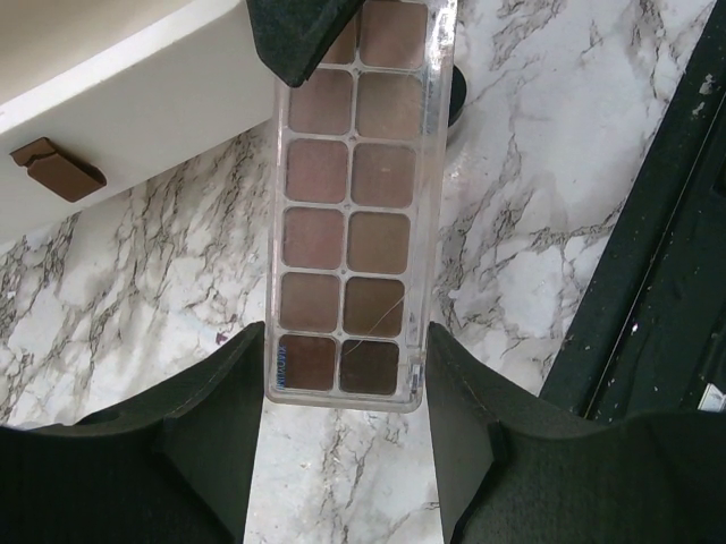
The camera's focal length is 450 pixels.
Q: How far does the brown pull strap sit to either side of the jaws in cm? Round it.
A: left: 14 cm
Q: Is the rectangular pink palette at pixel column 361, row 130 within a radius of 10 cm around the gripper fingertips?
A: yes
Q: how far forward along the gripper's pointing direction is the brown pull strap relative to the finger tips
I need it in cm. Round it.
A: 10 cm
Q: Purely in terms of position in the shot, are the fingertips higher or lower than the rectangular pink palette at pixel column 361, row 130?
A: lower
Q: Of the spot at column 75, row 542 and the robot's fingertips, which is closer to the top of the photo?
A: the robot's fingertips
